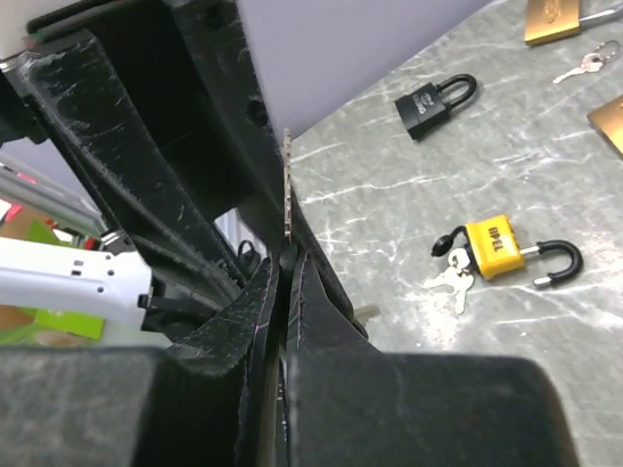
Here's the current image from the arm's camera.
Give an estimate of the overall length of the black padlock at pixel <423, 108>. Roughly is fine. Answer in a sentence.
It comes to about 9 cm.
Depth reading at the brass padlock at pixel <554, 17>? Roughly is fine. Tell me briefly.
46 cm or so.
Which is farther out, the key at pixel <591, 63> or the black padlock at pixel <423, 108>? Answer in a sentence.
The more distant is the black padlock.
